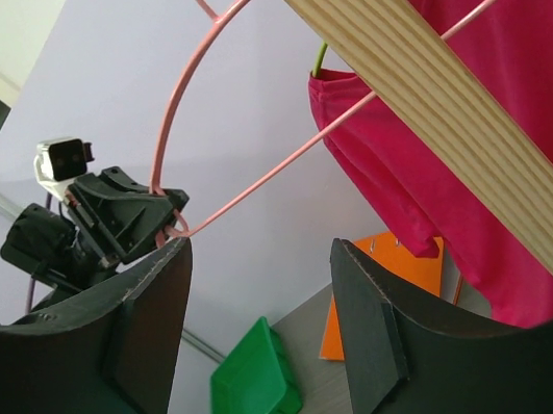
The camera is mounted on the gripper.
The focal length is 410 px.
From the viewpoint, the surface at 342,111 is farther than the surface at 486,50 by approximately fourteen centimetres.
For the surface at 466,80 versus the surface at 146,152, the deeper object is the surface at 146,152.
The surface at 135,151 has a depth from the camera of one hundred two centimetres.
Out of the surface at 255,46 and the surface at 403,157, the one further from the camera is the surface at 255,46.
